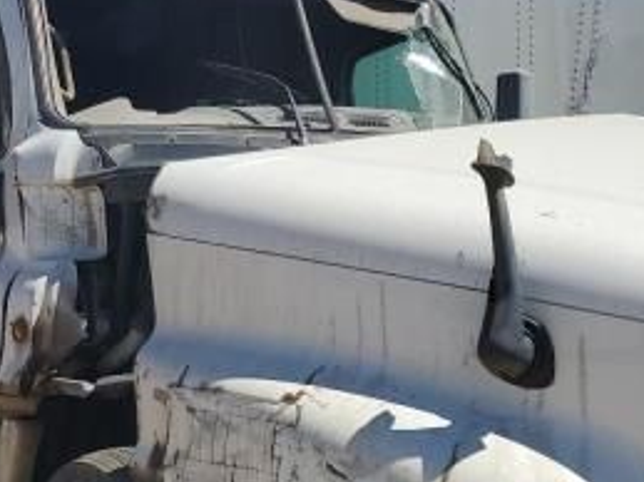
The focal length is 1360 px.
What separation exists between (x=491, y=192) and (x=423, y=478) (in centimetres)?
62

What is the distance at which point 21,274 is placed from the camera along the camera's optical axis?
4314 mm

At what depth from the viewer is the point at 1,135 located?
14.9 feet

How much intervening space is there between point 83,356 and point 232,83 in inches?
47.3

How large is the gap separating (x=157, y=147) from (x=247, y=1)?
954mm

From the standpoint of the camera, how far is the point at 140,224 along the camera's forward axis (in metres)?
4.20

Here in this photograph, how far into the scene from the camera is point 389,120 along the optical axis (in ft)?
16.6

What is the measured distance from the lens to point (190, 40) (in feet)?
15.9

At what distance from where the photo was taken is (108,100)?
458cm

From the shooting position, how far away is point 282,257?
3.42 m

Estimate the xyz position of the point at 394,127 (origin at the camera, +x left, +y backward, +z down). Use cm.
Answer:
(-26, -501, -41)

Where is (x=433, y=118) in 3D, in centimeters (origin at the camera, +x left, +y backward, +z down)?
(-44, -534, -48)

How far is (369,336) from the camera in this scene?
3.21m

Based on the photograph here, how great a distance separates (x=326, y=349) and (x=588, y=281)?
2.25 feet

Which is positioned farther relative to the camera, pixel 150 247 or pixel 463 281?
pixel 150 247

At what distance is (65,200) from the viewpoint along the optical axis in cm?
424

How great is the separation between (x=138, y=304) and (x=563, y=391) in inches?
66.7

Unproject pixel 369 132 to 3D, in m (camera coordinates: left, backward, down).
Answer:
(-0.17, -4.89, -0.38)

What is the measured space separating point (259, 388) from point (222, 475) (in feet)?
0.79
